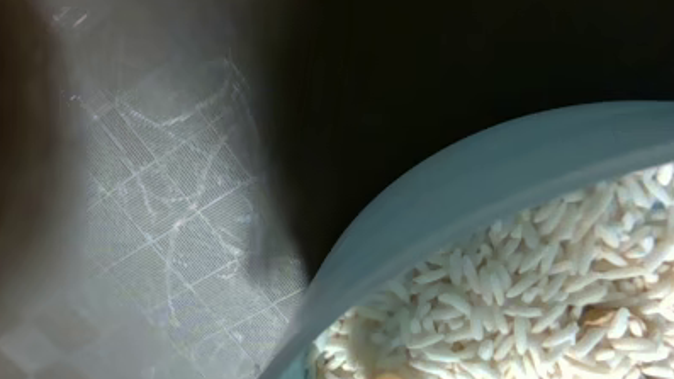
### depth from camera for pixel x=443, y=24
9.0 centimetres

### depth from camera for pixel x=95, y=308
11.2 centimetres

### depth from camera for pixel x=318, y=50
9.1 centimetres

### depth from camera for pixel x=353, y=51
9.1 centimetres

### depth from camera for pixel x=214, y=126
9.6 centimetres

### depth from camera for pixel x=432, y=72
9.3 centimetres

